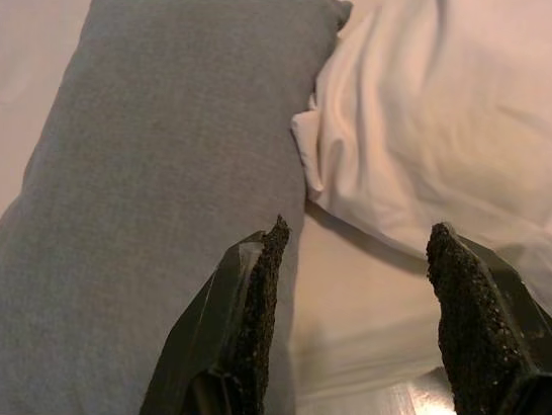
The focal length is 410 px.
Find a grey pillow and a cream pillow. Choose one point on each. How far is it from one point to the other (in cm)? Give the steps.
Grey pillow: pixel (157, 160), depth ≈ 26.4 cm
Cream pillow: pixel (479, 130), depth ≈ 25.8 cm
Difference across the image ≈ 20.6 cm
Depth difference = 26.4 - 25.8 = 0.6 cm
Straight-line distance = √(difference across the image² + depth difference²) = √(20.6² + 0.6²) = 20.6 cm
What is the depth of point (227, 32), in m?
0.322
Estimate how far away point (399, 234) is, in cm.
29.5
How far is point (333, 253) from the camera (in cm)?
35.5
